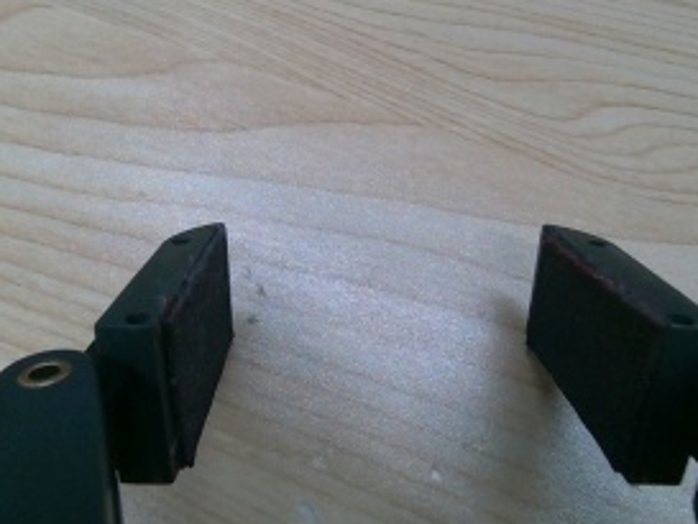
pixel (517,223) range from camera ... 12.0cm
spatial distance pixel (446,131) to pixel (653,310) ... 7.5cm
depth reading for pixel (438,42) ... 14.5cm
